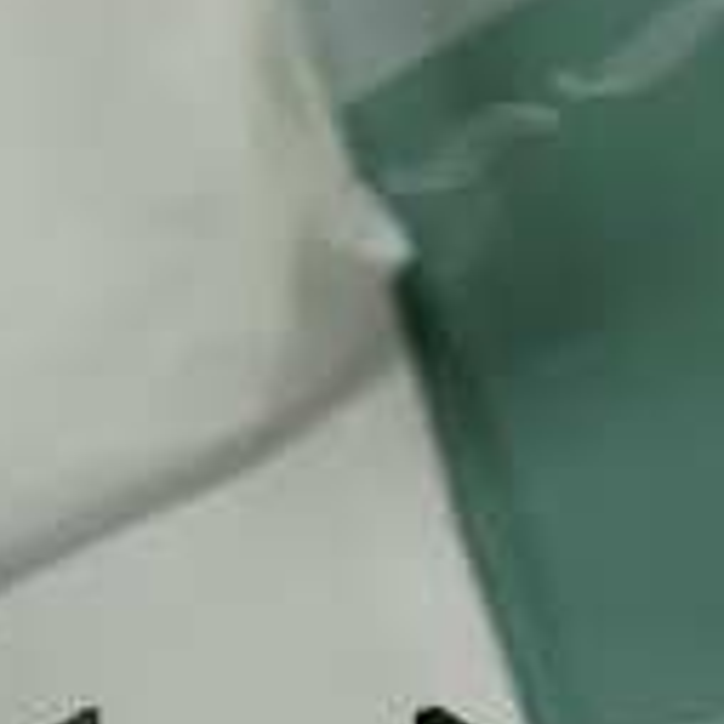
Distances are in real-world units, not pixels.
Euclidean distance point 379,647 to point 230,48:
12.7 centimeters
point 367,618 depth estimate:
27.1 centimeters
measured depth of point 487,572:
25.5 centimeters
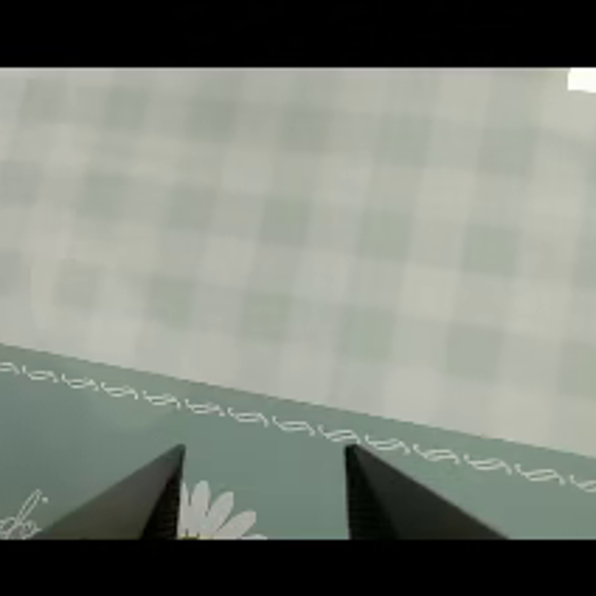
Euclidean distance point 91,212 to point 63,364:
13.2 centimeters
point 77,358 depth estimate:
51.6 centimeters
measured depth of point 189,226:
53.3 centimeters
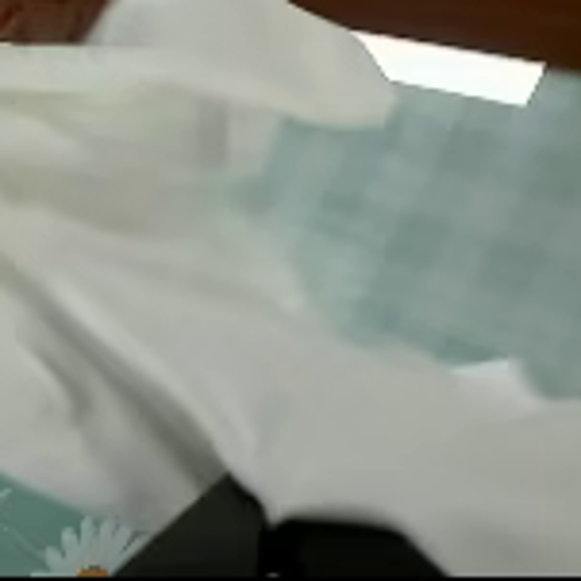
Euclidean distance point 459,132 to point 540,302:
15.8 centimeters
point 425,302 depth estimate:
64.1 centimeters
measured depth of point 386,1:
78.0 centimeters
